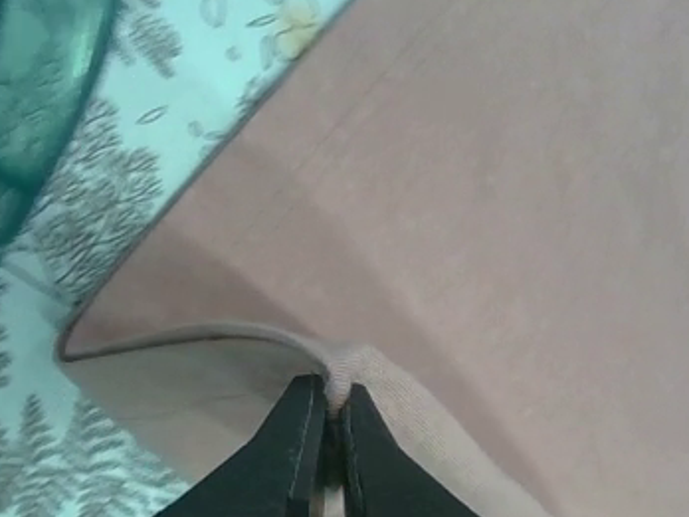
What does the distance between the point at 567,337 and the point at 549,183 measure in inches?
2.14

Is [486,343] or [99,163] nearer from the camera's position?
[99,163]

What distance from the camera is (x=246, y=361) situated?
22.3 centimetres

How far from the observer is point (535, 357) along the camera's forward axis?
0.261m

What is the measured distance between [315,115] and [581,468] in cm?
16.2

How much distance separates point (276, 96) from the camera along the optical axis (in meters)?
0.212

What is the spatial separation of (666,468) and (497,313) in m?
0.106

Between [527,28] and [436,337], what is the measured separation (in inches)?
3.81

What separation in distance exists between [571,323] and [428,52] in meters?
0.104

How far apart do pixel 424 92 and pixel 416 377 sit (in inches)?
3.45

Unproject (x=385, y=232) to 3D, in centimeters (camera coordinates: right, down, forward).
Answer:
(1.2, -0.7, 23.2)

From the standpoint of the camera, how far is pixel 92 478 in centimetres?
21.7

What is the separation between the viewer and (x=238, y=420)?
0.228 meters

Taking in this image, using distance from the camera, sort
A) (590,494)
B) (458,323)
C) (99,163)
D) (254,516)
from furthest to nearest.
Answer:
(590,494) → (458,323) → (99,163) → (254,516)

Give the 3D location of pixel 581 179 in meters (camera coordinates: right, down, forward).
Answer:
(0.076, -0.025, 0.251)

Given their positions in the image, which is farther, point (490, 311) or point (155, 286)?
point (490, 311)

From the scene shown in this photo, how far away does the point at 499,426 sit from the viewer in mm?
262

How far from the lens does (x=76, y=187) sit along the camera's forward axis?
0.199 meters

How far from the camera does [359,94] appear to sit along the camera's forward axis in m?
0.220

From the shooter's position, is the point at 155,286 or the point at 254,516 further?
the point at 155,286

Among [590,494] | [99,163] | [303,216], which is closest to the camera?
[99,163]

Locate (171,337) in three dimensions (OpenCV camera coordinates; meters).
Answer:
(-0.048, 0.022, 0.215)

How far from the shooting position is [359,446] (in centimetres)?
10.6
